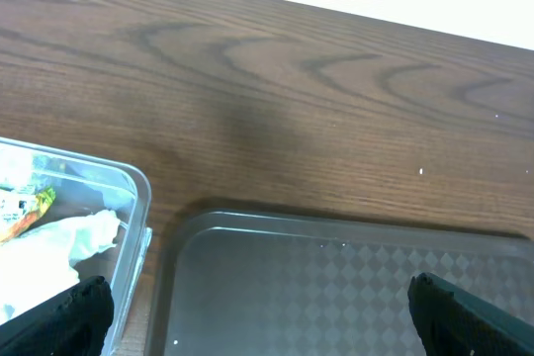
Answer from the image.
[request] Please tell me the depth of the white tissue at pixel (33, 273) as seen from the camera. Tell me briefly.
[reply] It's roughly 22.8 centimetres from the lens.
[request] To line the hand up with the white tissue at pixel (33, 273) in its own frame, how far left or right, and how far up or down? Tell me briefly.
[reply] Shift 16.1 centimetres left and 8.9 centimetres down.
